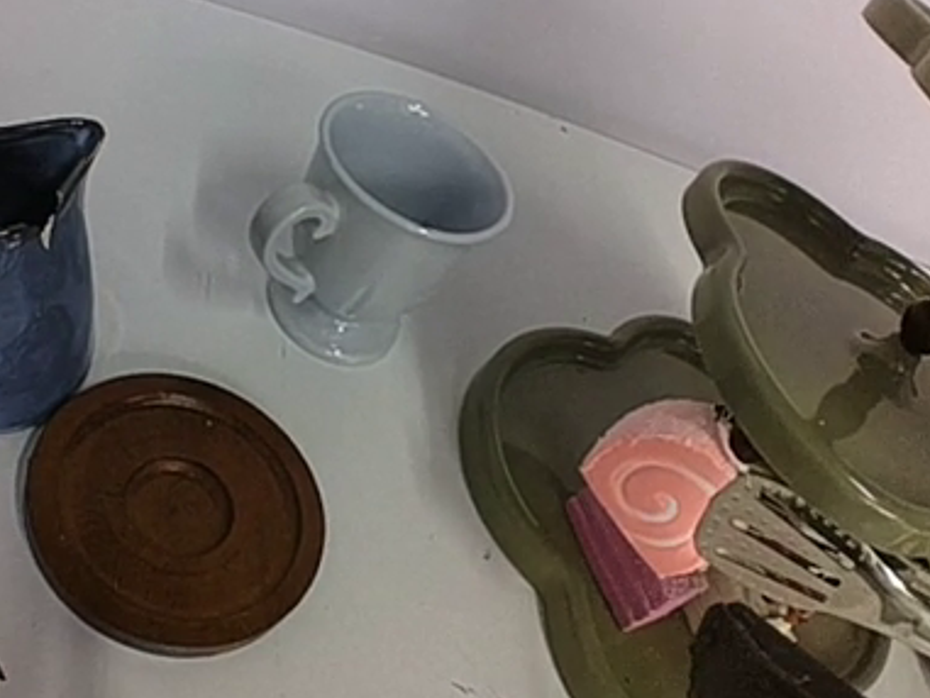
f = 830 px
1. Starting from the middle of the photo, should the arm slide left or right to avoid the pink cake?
Left
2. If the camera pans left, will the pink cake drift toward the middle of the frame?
No
